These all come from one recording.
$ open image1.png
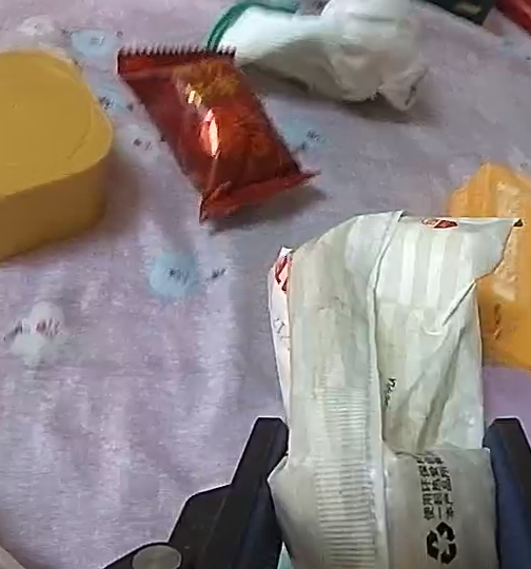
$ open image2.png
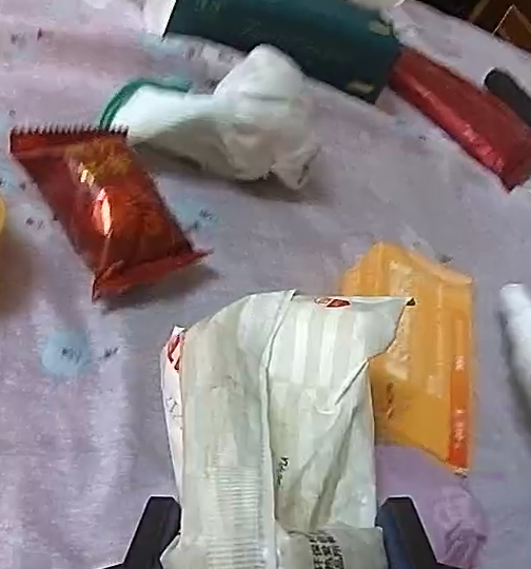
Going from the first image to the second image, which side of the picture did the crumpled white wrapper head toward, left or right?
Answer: left
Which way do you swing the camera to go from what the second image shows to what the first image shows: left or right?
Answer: left
